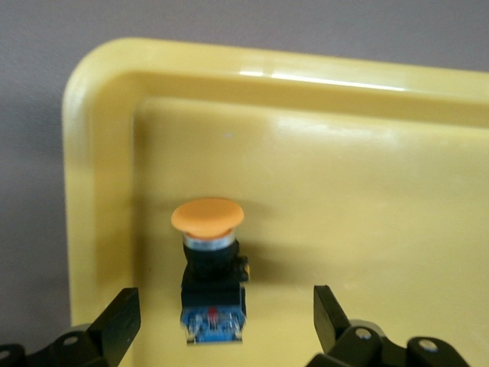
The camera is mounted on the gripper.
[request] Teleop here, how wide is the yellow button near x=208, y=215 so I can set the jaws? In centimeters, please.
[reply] 3.8 centimeters
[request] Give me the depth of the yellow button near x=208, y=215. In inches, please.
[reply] 6.3 inches
